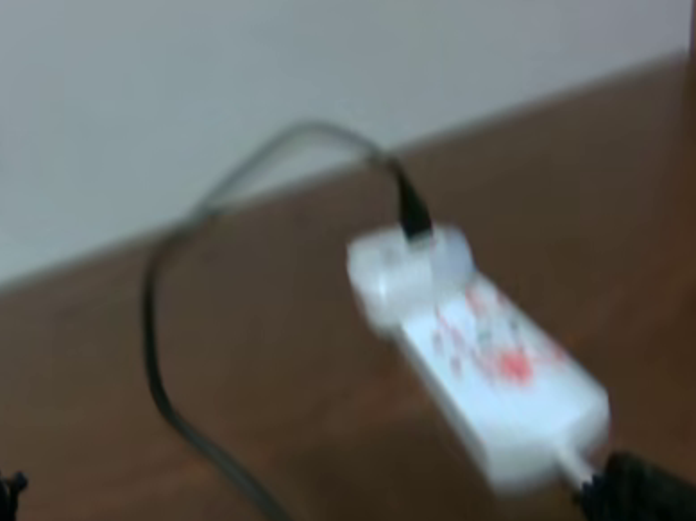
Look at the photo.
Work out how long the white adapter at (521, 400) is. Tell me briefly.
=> Probably 16.9 centimetres.
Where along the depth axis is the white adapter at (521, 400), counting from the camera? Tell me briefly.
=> Roughly 26.8 centimetres.
